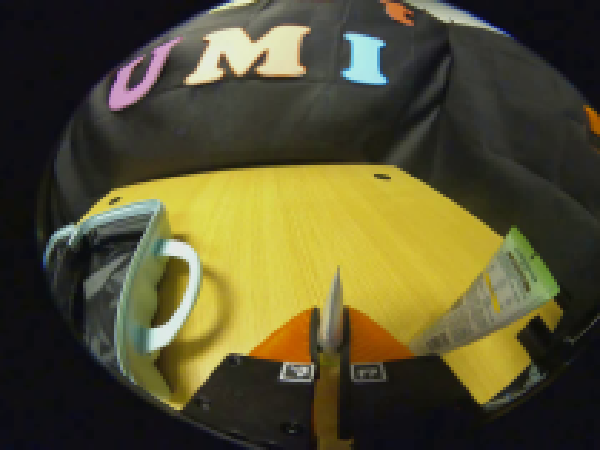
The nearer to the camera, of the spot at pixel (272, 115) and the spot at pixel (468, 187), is the spot at pixel (272, 115).
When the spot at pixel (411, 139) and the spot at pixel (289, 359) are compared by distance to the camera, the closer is the spot at pixel (289, 359).
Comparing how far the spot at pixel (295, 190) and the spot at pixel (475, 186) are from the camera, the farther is the spot at pixel (475, 186).
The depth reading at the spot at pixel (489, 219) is 54.8 cm.
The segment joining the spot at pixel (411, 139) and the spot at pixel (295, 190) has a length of 49.7 cm.
